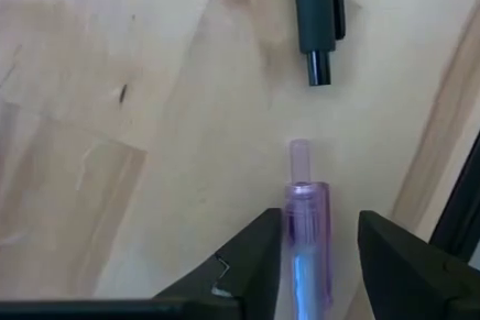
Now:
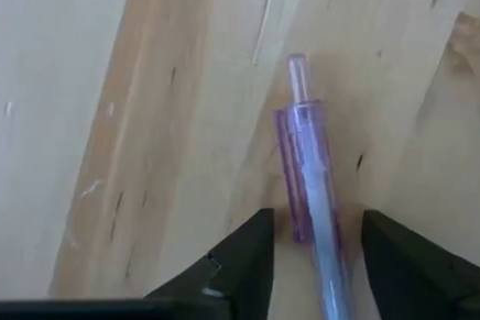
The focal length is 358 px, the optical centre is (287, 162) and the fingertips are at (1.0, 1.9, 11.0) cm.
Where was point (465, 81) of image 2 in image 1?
[241, 14]
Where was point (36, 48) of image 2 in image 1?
out of view
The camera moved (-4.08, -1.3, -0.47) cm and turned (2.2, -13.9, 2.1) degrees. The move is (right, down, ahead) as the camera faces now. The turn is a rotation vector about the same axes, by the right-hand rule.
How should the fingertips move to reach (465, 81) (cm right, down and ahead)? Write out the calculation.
In image 1: (241, 14)
Lens distortion: small
Corrected for the turn = (241, 14) rotated by (-2.2, 13.9, -2.1) degrees = (323, 31)
Parallax in x = 323 - 465 = -142 px
Pixels from centre = 323 - 287 = 36 px
Depth = (focal length * move right - pixels from centre * move ahead) / parallax = (358 * (-4.08) - 36 * (-0.47)) / (-142) = (-1460.64 - (-16.92)) / (-142) = -1443.72 / (-142) = 10.2 cm
Right of the camera = (x - centre x) * depth / focal length = (465 - 287) * 10.2 / 358 = 5.1 cm
Down from the camera = (y - centre y) * depth / focal length = (81 - 162) * 10.2 / 358 = -2.3 cm
From the fingertips = (right, down, depth) - fingertips = (5.1, -2.3, 10.2) - (1.0, 1.9, 11.0) = (4.1, -4.2, -0.8) cm
Between the fingers? no
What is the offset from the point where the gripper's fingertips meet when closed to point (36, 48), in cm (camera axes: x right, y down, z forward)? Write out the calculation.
In image 1: out of view, so can't triangulate
Depth: about 10.0 cm
Right of the camera = (x - centre x) * depth / focal length = (36 - 287) * 10.0 / 358 = -7.0 cm
Down from the camera = (y - centre y) * depth / focal length = (48 - 162) * 10.0 / 358 = -3.2 cm
From the fingertips = (right, down, depth) - fingertips = (-7.0, -3.2, 10.0) - (1.0, 1.9, 11.0) = (-8.0, -5.1, -1.0) cm
Between the fingers? no
